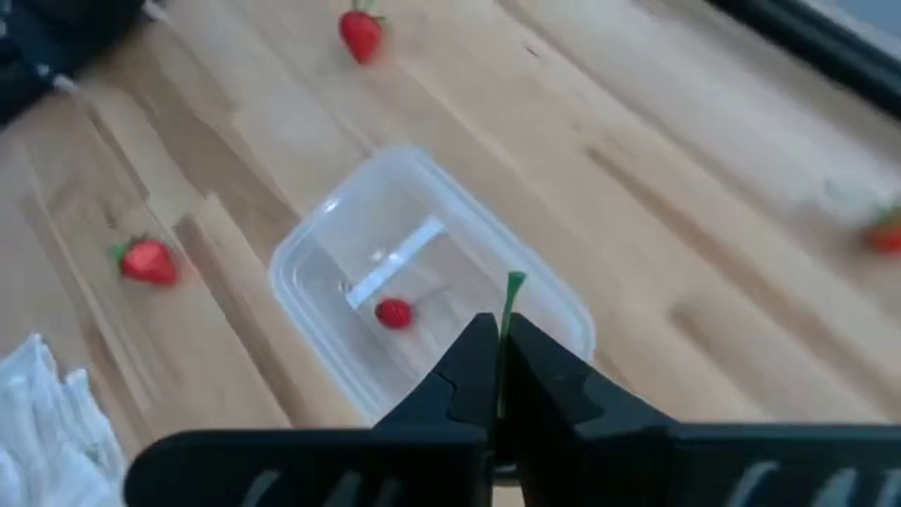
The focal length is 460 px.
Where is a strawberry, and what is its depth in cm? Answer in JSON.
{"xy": [142, 255], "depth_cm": 33.0}
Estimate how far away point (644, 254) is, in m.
0.29
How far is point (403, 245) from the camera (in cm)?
31.9
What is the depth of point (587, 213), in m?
0.30
